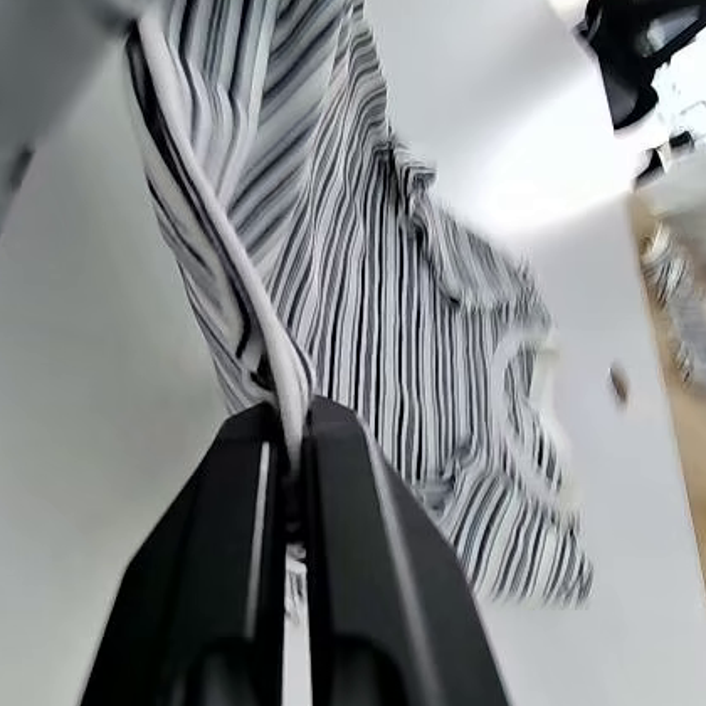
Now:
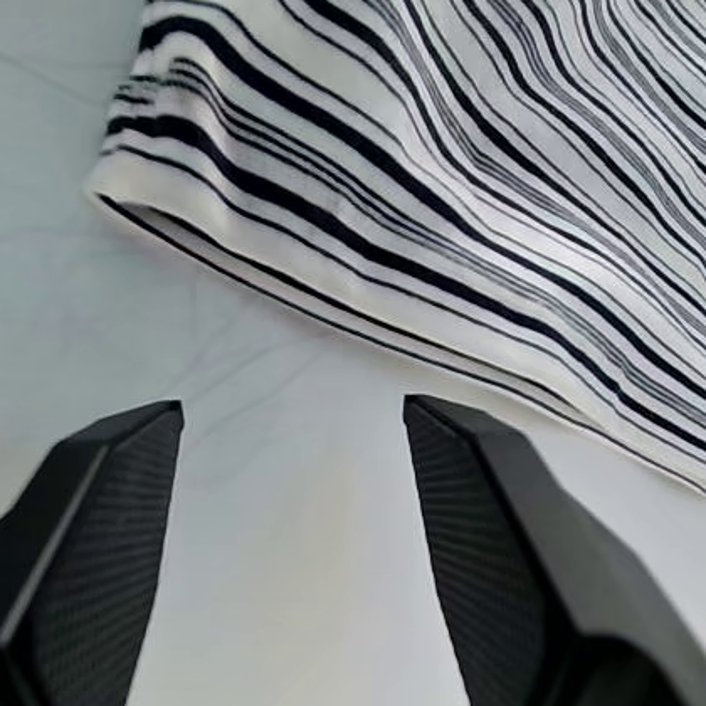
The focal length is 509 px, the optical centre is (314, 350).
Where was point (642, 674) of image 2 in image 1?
on the gripper
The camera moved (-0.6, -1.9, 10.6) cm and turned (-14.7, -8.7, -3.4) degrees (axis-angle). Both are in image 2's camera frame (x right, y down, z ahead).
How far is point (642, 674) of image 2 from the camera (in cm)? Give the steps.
Match in image 1: it moves with the camera, so can't triangulate
Depth ≈ 4.8 cm
